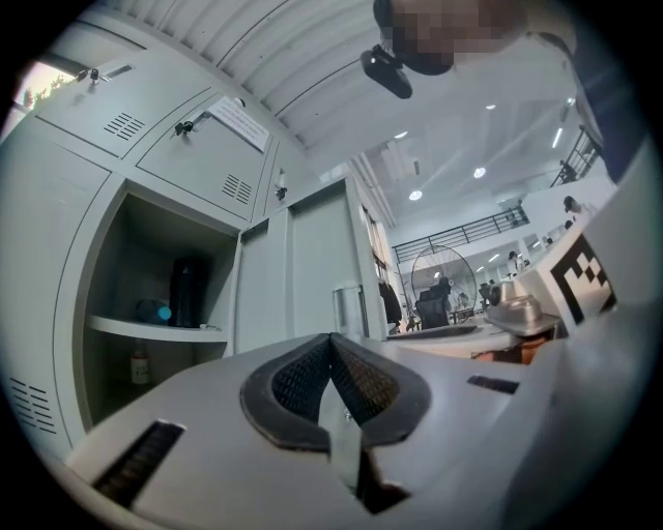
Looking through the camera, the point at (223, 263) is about 35.5 cm away.
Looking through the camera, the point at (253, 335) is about 21.3 cm away.
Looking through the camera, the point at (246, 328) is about 23.1 cm away.
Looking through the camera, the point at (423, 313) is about 210.4 cm away.
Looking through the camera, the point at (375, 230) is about 575.9 cm away.
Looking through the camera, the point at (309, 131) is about 132.9 cm away.
